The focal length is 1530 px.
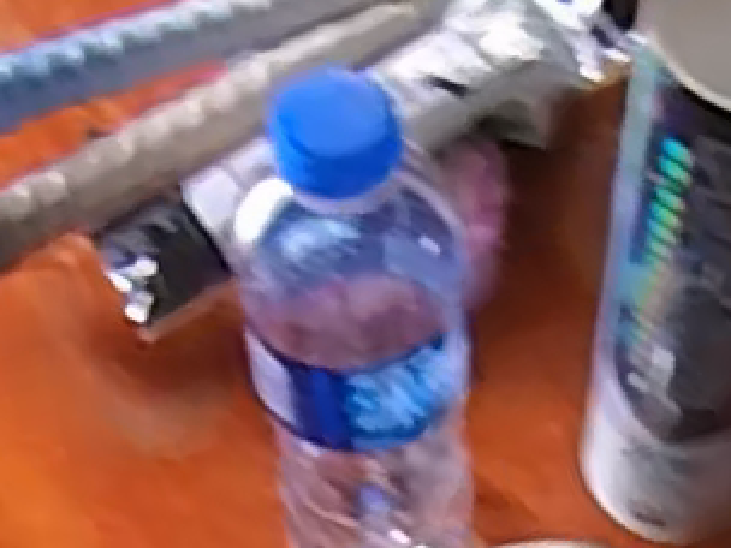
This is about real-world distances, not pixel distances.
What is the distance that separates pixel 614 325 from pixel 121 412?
0.682 ft

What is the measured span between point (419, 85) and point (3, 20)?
22.1cm

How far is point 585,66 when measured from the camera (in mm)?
596

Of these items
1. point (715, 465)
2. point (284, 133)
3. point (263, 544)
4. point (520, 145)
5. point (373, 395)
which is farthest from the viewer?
point (520, 145)

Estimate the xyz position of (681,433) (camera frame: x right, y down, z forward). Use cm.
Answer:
(10.2, 5.2, 48.8)

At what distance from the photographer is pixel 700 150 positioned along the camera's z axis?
0.377 m

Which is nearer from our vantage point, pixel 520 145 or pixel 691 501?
pixel 691 501

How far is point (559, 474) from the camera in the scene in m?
0.560

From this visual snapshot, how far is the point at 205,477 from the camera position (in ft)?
1.868

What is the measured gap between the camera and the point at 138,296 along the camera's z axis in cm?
57.1

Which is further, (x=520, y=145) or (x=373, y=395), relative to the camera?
(x=520, y=145)

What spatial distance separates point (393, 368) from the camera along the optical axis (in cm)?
41.2

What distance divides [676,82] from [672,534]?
223 mm

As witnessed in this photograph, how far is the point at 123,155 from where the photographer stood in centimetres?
59.9

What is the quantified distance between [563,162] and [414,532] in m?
0.202

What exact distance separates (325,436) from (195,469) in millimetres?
153

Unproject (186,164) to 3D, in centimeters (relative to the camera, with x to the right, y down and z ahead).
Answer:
(-7.0, -4.3, 60.0)

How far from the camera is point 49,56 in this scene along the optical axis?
606 millimetres

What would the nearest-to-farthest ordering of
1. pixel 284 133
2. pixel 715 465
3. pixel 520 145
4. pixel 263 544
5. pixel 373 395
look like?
pixel 284 133, pixel 373 395, pixel 715 465, pixel 263 544, pixel 520 145

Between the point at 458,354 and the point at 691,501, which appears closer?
the point at 458,354

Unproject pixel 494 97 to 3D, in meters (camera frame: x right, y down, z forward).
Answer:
(0.050, -0.069, 0.598)

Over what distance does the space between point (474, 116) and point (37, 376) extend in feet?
0.653

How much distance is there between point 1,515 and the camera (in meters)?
0.563
